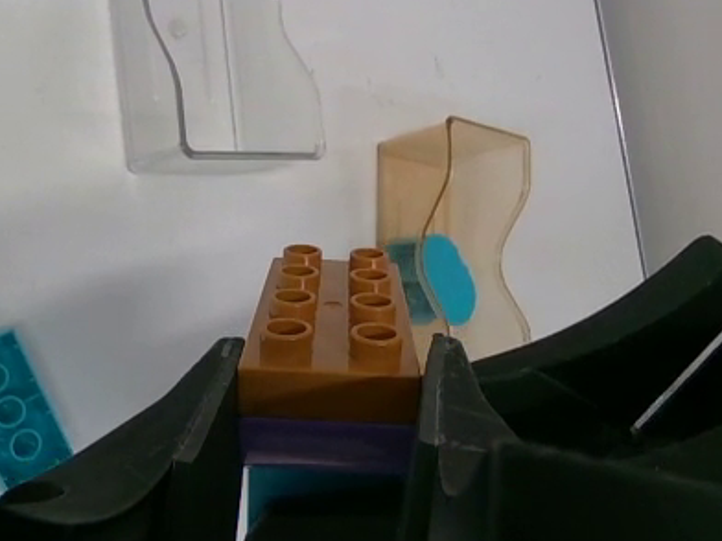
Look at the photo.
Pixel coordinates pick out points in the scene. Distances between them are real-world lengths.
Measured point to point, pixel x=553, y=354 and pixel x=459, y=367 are 6.2 cm apart.
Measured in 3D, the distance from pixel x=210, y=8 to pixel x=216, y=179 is 9.4 cm.
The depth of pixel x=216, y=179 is 39.0 cm.
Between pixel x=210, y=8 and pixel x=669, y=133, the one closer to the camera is pixel x=210, y=8.
